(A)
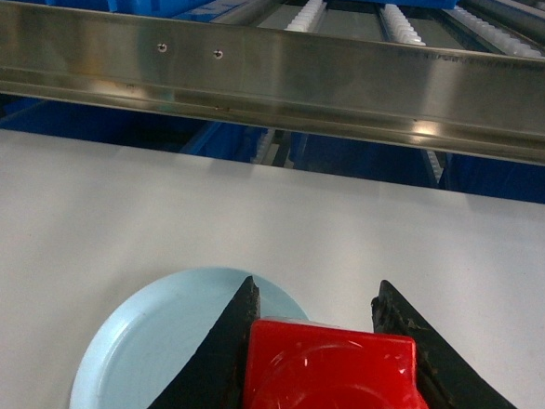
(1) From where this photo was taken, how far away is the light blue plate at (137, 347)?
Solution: Roughly 300 millimeters from the viewpoint.
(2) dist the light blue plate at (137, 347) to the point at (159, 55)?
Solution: Roughly 271 millimeters in a straight line.
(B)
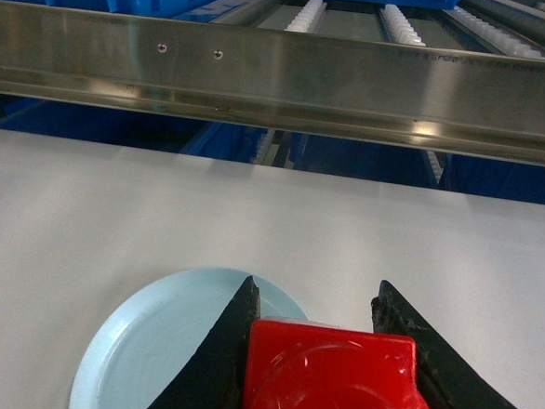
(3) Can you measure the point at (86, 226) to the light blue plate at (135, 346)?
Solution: It's about 160 millimeters.
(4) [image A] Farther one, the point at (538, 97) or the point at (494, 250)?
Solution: The point at (494, 250) is the farther one.
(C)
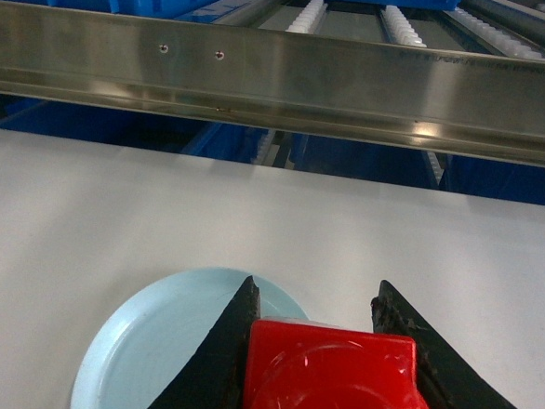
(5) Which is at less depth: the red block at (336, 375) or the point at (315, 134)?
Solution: The red block at (336, 375).
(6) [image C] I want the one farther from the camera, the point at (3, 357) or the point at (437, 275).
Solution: The point at (437, 275) lies farther out.
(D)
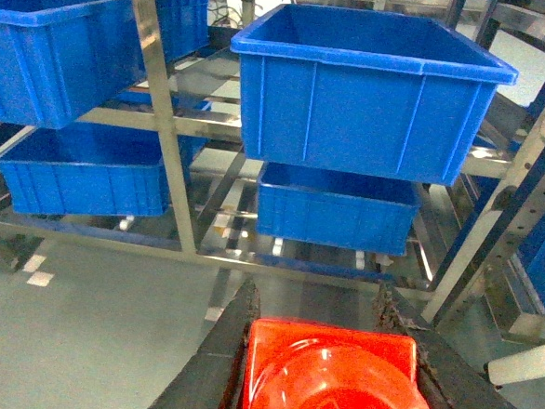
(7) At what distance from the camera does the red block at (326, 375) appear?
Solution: About 64 millimeters.
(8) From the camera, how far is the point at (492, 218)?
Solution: That's 734 millimeters.
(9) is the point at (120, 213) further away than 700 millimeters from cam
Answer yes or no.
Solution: yes
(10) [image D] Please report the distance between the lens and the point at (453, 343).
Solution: The camera is 1110 millimeters from the point at (453, 343).
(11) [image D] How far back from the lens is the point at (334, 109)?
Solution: That's 493 millimeters.
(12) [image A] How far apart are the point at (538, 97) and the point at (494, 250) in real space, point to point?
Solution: About 160 millimeters apart.
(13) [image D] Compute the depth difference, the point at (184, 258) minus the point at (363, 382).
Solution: Close to 942 millimeters.
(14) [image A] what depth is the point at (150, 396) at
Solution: 273 millimeters, roughly.
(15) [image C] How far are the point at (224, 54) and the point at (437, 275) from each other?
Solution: roughly 302 millimeters
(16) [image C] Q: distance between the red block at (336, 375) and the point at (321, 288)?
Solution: About 294 millimeters apart.
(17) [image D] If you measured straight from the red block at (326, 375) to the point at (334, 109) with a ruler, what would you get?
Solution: It comes to 462 millimeters.
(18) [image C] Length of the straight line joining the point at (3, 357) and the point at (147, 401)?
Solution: 126 millimeters
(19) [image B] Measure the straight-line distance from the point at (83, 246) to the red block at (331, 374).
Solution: I get 374 millimeters.
